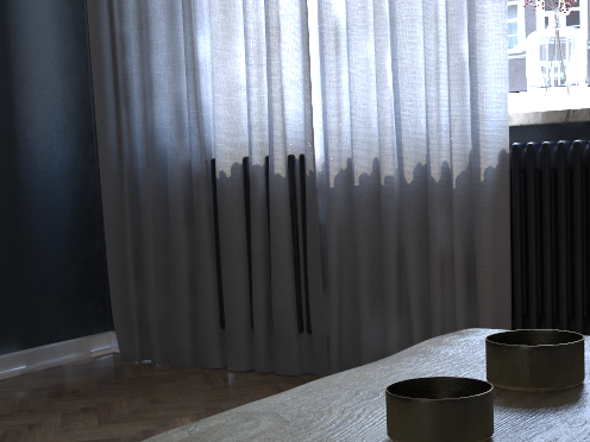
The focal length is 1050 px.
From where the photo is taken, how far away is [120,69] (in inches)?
153

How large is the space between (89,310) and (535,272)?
6.17 feet

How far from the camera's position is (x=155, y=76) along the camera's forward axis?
3.82 meters

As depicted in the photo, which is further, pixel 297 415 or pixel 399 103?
pixel 399 103

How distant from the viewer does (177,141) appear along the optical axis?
3.74 m

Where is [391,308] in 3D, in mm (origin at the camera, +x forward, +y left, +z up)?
(3252, -301, -271)

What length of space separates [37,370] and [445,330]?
5.19 ft

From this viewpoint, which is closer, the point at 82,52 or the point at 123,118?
the point at 123,118

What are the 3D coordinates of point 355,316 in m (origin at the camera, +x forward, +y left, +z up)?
(3.39, -0.19, -0.31)

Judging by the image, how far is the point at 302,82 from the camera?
11.3 feet

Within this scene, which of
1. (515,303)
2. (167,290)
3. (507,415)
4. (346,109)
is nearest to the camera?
(507,415)

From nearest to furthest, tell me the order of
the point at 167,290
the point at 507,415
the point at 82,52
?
1. the point at 507,415
2. the point at 167,290
3. the point at 82,52

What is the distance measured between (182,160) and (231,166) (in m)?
0.23

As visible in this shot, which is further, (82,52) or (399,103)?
(82,52)

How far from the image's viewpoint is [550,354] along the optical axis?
2.37 feet

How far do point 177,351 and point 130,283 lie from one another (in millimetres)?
320

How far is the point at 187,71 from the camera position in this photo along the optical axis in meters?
3.68

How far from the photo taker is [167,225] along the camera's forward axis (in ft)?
12.6

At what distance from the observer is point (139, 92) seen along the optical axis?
3.81 meters

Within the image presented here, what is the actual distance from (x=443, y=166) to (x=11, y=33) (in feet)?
5.57

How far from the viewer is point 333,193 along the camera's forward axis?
11.0 feet

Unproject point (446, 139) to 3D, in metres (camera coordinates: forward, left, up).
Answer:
(3.15, -0.45, 0.24)

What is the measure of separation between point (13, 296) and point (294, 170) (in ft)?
3.81
